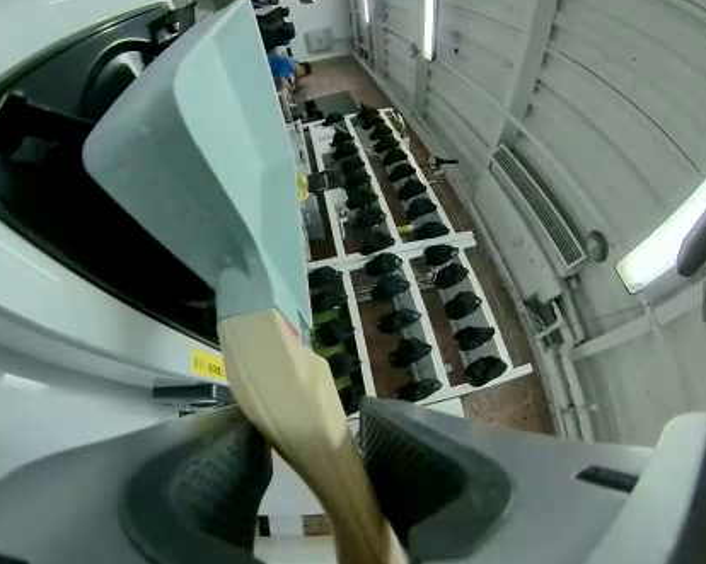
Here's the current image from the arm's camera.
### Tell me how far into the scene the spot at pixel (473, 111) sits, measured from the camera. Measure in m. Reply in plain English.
Relative to the camera, the spot at pixel (473, 111) sits at a depth of 2.64 metres.

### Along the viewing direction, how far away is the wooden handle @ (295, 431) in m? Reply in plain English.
The range from the camera to the wooden handle @ (295, 431) is 0.07 metres.

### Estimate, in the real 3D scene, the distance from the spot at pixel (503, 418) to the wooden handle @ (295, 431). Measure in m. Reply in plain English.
The real-world distance between the spot at pixel (503, 418) and the wooden handle @ (295, 431) is approximately 2.47 metres.

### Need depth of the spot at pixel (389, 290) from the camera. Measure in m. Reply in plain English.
The camera sees the spot at pixel (389, 290) at a depth of 1.69 metres.

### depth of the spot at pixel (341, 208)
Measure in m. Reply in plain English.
The picture puts the spot at pixel (341, 208) at a depth of 2.14 metres.

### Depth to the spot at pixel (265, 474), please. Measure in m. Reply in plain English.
The picture puts the spot at pixel (265, 474) at a depth of 0.08 metres.

